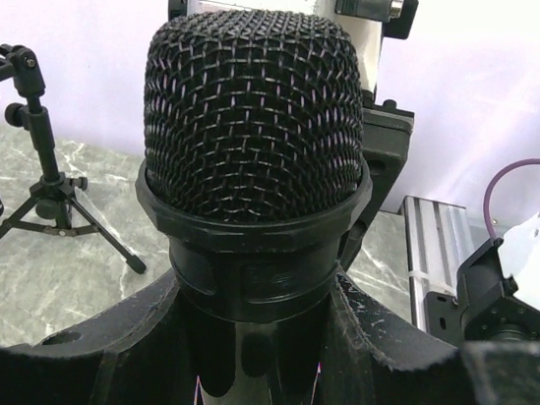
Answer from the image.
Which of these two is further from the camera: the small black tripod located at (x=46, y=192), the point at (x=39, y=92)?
The small black tripod located at (x=46, y=192).
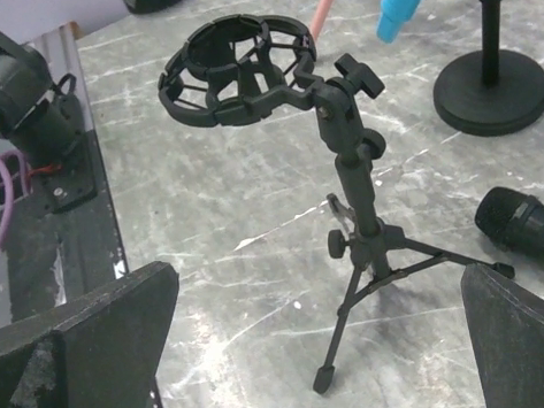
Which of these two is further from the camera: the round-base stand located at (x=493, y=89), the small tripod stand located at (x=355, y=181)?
The round-base stand.
